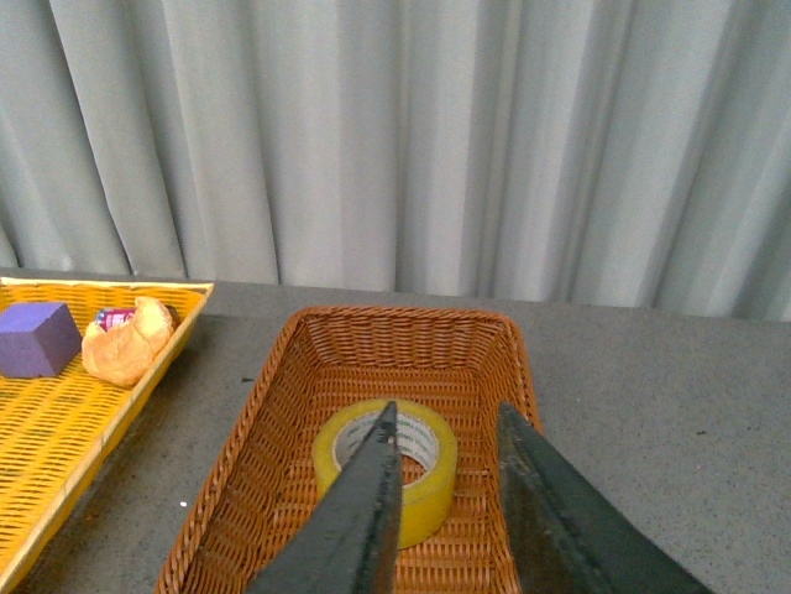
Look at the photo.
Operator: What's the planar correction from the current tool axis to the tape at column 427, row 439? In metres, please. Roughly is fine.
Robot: Right by 0.02 m and down by 0.22 m
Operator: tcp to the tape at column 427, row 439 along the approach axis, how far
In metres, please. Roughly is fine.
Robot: ~0.21 m
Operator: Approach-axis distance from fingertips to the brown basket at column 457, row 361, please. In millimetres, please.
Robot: ~359 mm
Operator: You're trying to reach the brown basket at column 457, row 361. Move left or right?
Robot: Right
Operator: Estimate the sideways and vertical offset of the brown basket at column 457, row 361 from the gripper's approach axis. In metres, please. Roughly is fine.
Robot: Right by 0.06 m and down by 0.26 m
